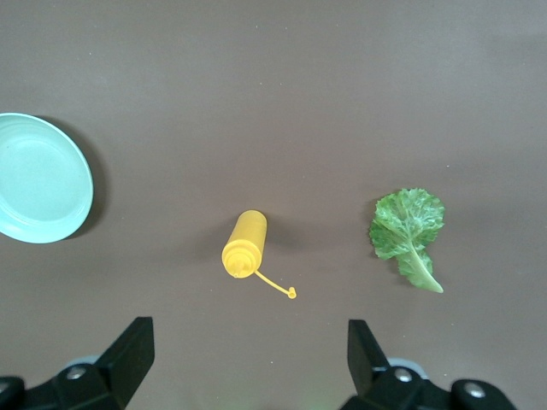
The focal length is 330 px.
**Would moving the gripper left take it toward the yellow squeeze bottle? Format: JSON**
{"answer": true}

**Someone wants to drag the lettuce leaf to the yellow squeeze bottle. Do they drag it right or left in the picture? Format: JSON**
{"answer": "left"}

